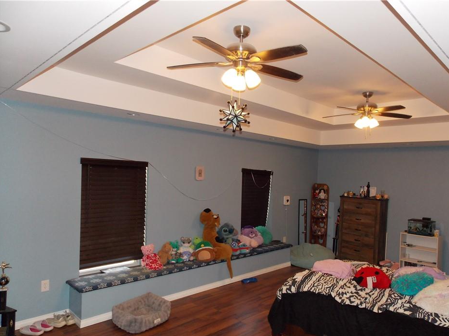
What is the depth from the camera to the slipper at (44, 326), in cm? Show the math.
Opposite edges: (33, 323), (53, 328)
Real size parallel to the image plane ≈ 22.7 cm
Size in the image = √((53 − 33)² + (328 − 323)²) = 21 px
Focal length ≈ 330 px
Depth = focal length × real size ÷ size in the image = 330 × 22.7 ÷ 21 = 356.7 cm
